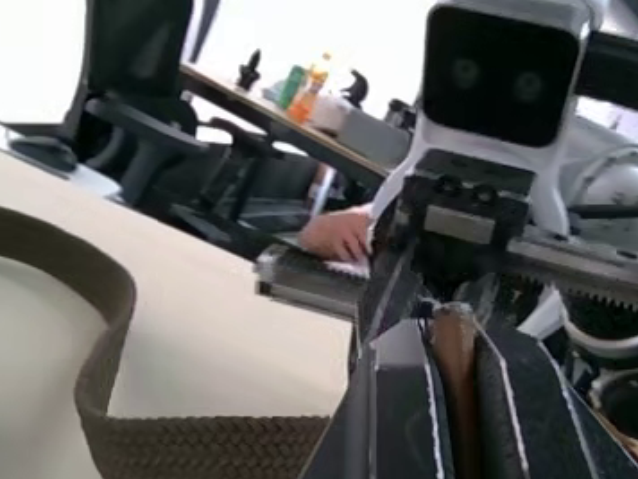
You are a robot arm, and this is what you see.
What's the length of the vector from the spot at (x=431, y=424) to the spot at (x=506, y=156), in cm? 15 centimeters
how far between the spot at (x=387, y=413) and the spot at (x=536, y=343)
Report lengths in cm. 2 centimeters
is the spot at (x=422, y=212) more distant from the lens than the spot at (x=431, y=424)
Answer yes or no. yes
